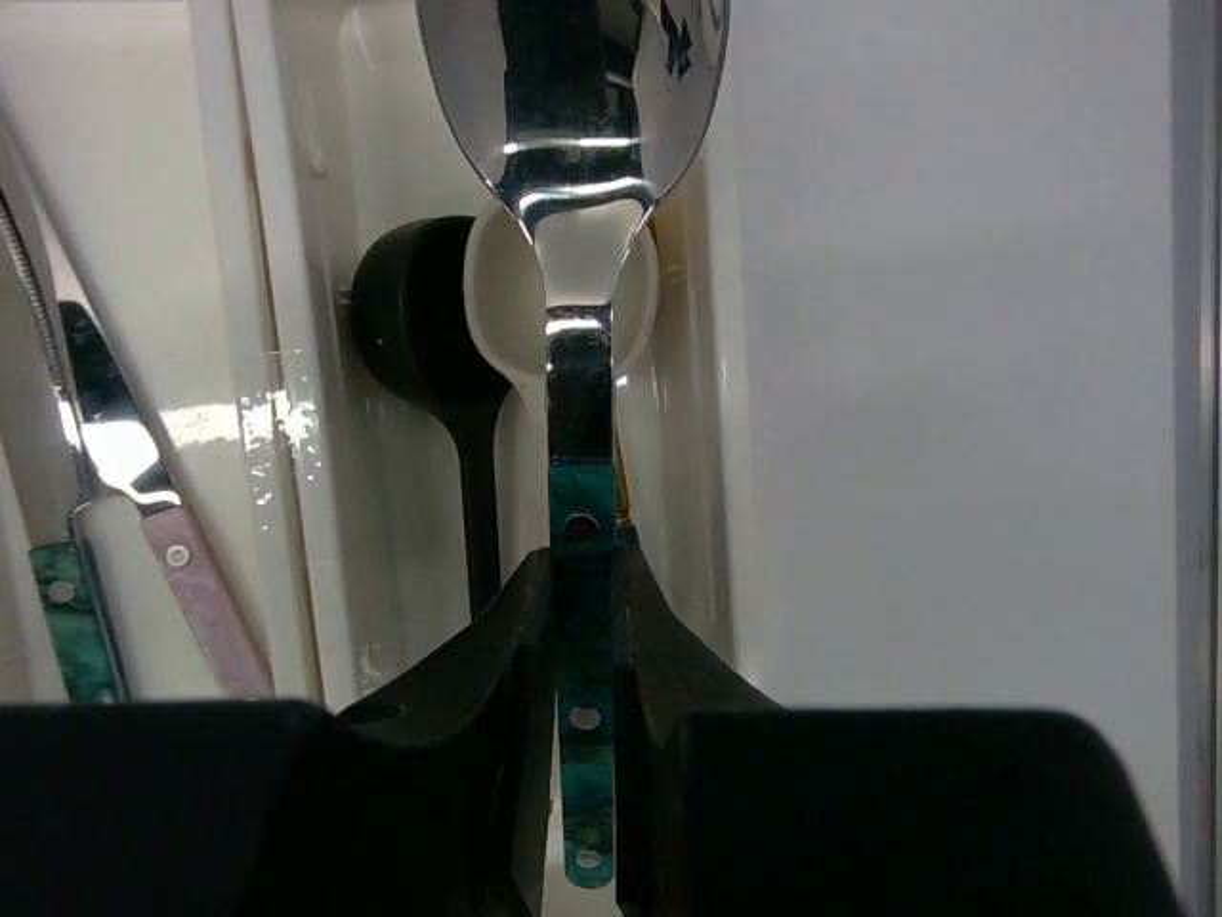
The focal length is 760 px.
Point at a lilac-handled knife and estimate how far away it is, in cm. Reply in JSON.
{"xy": [121, 447], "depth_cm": 19.6}
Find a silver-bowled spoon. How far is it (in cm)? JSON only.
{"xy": [575, 100], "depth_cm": 11.4}
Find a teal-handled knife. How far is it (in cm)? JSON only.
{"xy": [41, 421], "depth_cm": 19.1}
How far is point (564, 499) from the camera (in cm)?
13.1
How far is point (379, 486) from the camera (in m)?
0.198
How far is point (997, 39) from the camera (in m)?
0.230
